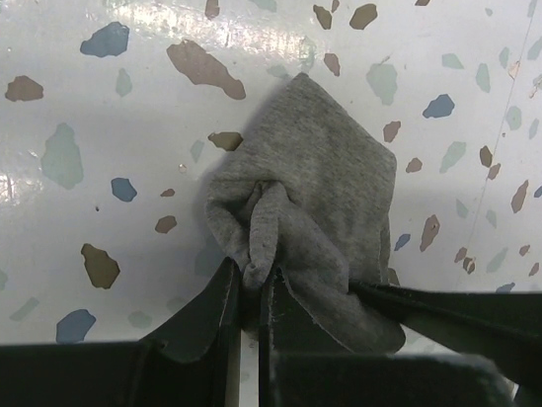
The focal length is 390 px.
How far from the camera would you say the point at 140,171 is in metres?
0.138

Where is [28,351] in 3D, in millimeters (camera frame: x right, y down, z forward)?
(-21, 13, 33)

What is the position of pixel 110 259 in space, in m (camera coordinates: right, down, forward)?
(-0.060, 0.021, 0.143)

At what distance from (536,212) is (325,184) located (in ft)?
0.557

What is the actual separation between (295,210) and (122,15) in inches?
3.51

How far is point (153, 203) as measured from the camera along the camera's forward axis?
0.143m

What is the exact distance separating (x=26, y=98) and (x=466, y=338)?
163 millimetres

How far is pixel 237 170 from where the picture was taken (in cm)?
14.6

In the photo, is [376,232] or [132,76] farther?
[376,232]

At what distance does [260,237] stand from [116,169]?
55mm

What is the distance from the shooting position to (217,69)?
13.9 cm

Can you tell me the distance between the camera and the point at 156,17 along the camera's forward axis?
0.414ft

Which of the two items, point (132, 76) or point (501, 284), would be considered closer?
point (132, 76)

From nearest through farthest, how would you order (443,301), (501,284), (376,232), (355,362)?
(355,362), (443,301), (376,232), (501,284)

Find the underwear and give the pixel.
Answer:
[319, 185]

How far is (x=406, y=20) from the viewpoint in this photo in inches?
6.43

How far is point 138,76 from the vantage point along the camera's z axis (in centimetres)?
12.9

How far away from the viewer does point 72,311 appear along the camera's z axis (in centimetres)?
14.3
